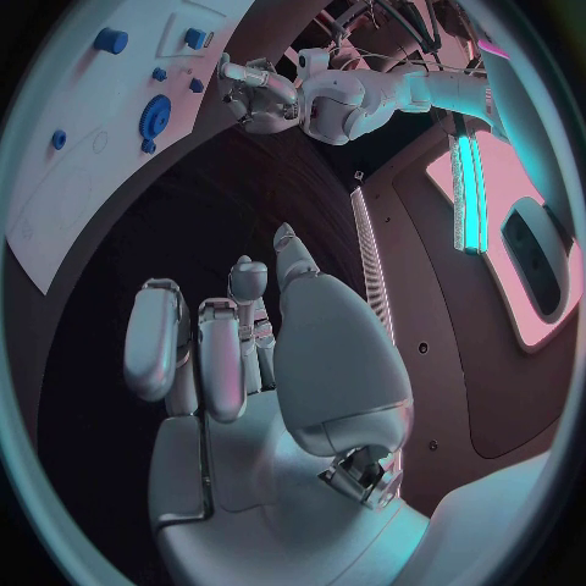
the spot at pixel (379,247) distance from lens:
1.85 meters.
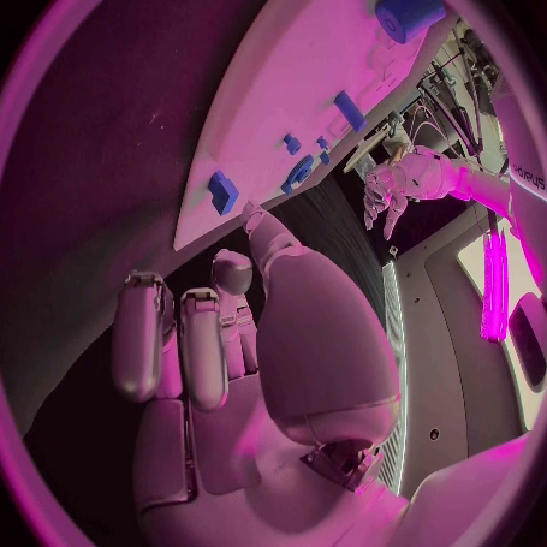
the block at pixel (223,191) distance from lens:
0.12 meters.
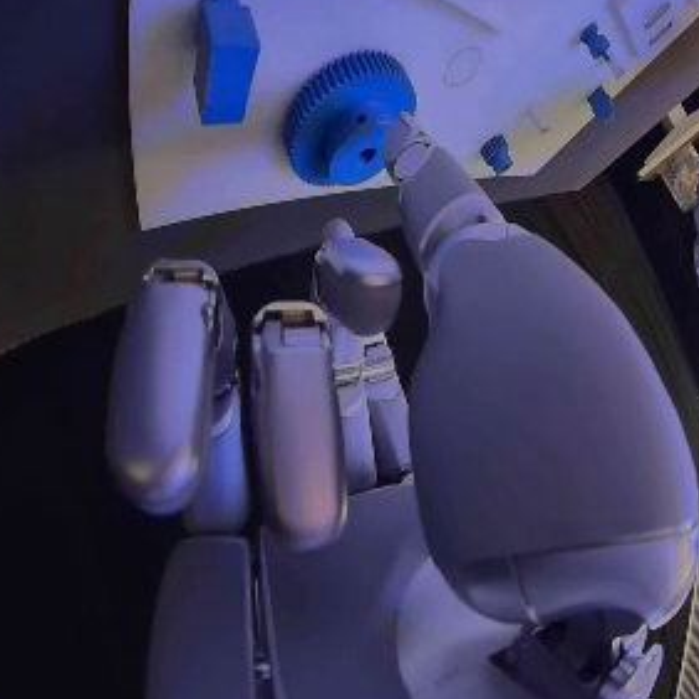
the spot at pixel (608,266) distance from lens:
1.40 meters.
